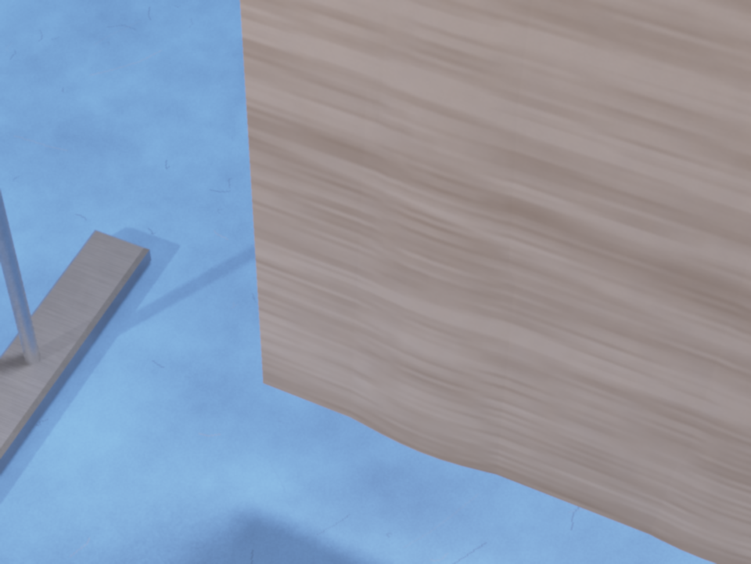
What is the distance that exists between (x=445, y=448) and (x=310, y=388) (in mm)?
59

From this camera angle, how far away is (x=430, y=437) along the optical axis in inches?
24.82

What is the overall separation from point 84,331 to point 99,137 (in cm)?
13.7

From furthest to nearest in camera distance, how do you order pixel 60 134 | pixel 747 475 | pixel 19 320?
pixel 60 134 > pixel 19 320 > pixel 747 475

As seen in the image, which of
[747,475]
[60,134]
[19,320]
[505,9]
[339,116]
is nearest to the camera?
[505,9]

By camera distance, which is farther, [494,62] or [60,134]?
[60,134]

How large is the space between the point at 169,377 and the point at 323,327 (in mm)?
162

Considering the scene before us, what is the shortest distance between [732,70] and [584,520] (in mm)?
305

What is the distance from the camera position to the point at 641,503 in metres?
0.61

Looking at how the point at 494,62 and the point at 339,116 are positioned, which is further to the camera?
the point at 339,116

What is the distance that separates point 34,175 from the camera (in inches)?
32.93

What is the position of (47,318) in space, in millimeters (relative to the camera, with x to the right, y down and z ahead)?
(-150, 17, 763)

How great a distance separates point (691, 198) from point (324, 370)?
7.61 inches

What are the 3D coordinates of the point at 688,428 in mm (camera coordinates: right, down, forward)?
(106, 50, 564)

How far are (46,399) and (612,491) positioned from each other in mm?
268

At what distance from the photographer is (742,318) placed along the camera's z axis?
1.690 ft

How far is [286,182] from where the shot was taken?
565 mm

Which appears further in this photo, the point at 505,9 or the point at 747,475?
the point at 747,475

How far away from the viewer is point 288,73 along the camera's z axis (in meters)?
0.53

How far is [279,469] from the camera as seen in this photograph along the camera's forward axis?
726 mm

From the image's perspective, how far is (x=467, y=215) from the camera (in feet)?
1.75

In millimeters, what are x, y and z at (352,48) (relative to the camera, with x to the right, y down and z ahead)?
(-7, -71, 506)

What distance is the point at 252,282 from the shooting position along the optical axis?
0.79 metres
